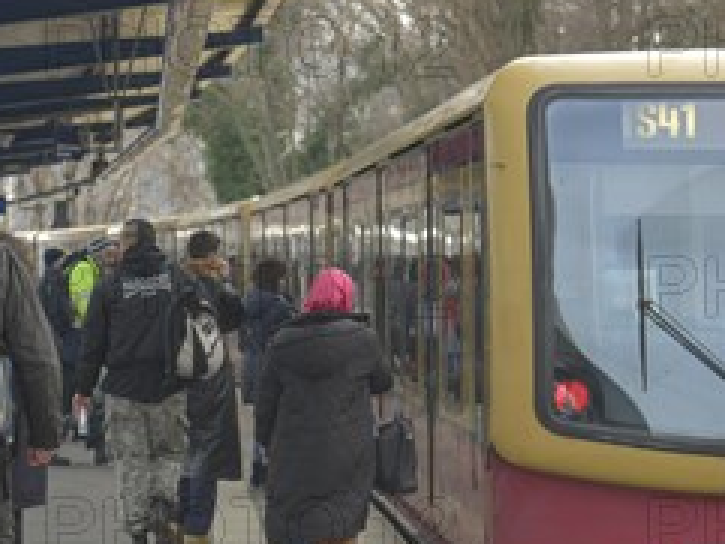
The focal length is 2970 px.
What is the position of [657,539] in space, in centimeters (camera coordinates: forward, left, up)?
(996, -99, -90)

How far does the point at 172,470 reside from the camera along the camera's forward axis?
14.0 metres

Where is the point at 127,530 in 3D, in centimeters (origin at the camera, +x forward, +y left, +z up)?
(1388, 110, -121)

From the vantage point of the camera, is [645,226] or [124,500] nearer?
[645,226]

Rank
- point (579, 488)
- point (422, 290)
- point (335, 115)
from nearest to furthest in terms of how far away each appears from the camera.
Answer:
point (579, 488) < point (422, 290) < point (335, 115)

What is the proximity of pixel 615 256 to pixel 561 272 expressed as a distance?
0.19m

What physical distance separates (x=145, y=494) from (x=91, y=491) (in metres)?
5.53

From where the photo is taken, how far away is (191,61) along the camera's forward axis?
28367mm

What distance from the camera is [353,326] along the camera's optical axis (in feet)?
36.7

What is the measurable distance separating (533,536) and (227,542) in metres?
5.15

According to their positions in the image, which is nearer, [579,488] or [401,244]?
[579,488]

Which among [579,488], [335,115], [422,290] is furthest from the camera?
[335,115]

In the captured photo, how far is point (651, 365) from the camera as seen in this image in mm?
10065

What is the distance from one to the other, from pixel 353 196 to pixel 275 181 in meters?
44.3

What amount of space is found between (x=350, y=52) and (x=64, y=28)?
951 inches

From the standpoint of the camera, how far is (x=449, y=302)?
12224mm

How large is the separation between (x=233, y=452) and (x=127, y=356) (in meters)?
1.07

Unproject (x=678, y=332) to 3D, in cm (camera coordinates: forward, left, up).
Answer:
(1005, -107, -20)

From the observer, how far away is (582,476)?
32.7 ft

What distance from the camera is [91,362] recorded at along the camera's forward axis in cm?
1395

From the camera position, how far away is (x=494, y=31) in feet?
123

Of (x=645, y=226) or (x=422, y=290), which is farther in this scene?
(x=422, y=290)

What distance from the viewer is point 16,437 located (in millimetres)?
8949
